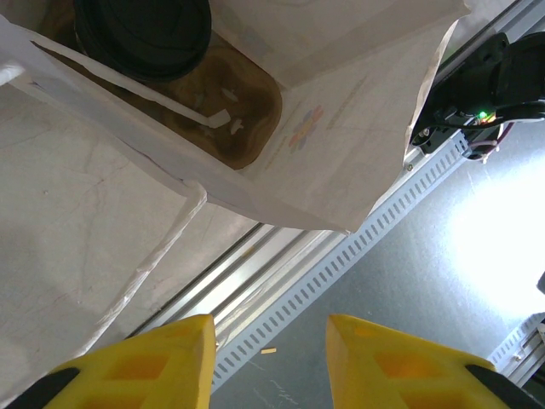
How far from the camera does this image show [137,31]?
20.7 centimetres

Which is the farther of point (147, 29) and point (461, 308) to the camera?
point (461, 308)

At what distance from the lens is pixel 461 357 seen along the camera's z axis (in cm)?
6.6

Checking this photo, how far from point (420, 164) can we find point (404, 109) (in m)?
0.354

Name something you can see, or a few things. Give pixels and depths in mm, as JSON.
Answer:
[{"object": "aluminium rail", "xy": [341, 273], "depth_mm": 462}]

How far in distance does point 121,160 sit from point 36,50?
0.729 feet

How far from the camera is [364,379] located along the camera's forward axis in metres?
0.061

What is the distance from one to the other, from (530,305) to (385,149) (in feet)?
2.091

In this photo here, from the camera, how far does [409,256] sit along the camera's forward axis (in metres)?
0.493

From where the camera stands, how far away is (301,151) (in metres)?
0.238

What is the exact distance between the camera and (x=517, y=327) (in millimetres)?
594

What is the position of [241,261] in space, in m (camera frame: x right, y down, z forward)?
(-0.032, 0.068, 0.413)

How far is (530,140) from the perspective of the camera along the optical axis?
531mm

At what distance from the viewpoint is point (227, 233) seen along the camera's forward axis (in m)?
0.402

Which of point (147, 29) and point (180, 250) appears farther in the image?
point (180, 250)

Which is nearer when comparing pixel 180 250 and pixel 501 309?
pixel 180 250

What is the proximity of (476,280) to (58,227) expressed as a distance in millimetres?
603

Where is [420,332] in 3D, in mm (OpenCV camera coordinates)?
(241, 201, 524)
